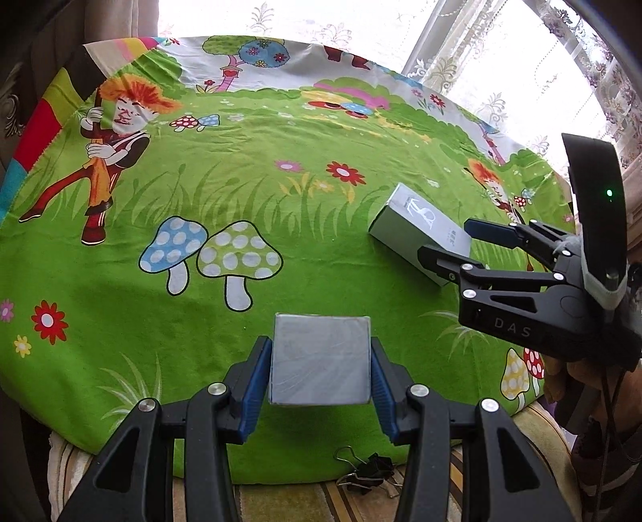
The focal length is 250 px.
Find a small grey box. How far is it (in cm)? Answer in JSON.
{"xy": [319, 354], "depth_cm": 10.1}
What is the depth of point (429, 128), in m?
0.376
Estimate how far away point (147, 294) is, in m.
0.132
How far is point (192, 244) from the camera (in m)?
0.158
